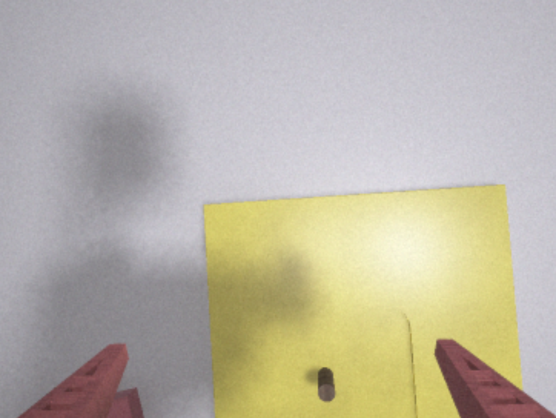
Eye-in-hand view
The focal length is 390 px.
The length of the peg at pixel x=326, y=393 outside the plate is 0.024 m.
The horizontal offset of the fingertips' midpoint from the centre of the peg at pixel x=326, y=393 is 0.063 m.
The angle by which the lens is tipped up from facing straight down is 6 degrees.
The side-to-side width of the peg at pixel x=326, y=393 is 0.009 m.
